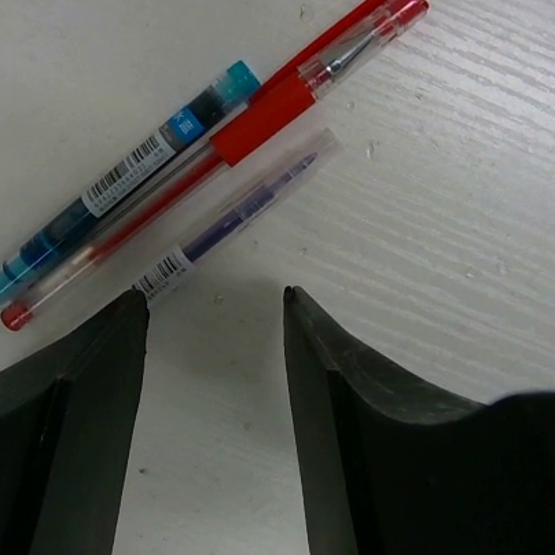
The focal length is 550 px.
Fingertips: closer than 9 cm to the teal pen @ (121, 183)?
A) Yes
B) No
A) Yes
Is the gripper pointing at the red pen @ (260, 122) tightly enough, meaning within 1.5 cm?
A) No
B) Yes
A) No
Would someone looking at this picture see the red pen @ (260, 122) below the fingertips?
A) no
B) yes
A) no
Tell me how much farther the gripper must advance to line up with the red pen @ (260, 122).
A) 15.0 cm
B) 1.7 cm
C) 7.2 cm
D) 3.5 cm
D) 3.5 cm
